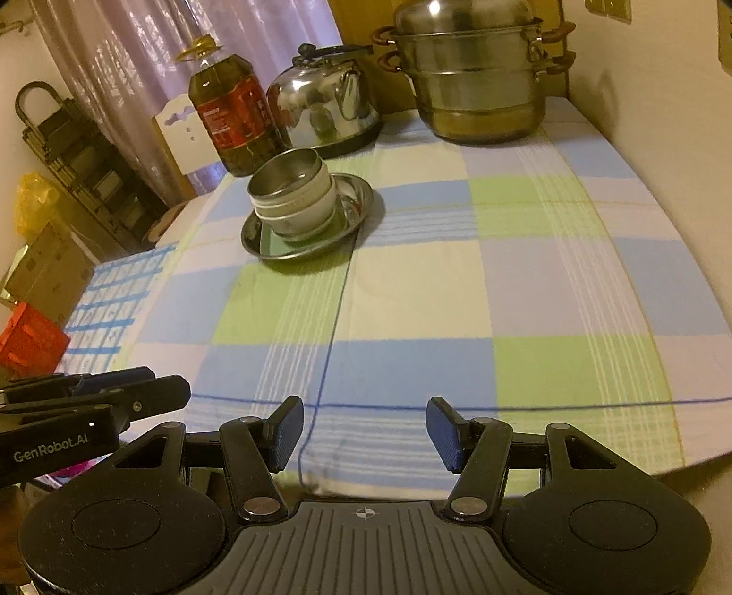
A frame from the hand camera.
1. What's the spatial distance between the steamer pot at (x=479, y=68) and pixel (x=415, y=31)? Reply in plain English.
The 3D distance between the steamer pot at (x=479, y=68) and pixel (x=415, y=31) comes to 12.0 centimetres.
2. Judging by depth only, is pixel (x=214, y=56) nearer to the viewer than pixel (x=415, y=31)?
no
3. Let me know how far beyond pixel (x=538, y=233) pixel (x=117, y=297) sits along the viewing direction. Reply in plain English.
The range offset of pixel (x=117, y=297) beyond pixel (x=538, y=233) is 75.5 centimetres.
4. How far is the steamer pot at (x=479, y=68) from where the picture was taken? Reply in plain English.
The scene depth at the steamer pot at (x=479, y=68) is 44.5 centimetres.
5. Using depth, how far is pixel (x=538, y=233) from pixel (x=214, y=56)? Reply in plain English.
A string stretched from pixel (x=538, y=233) to pixel (x=214, y=56) would measure 70.5 centimetres.
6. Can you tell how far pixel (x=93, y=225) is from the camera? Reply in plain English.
Along the camera's viewing axis, pixel (x=93, y=225) is 166.0 centimetres out.
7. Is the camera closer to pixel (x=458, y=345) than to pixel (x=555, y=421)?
no
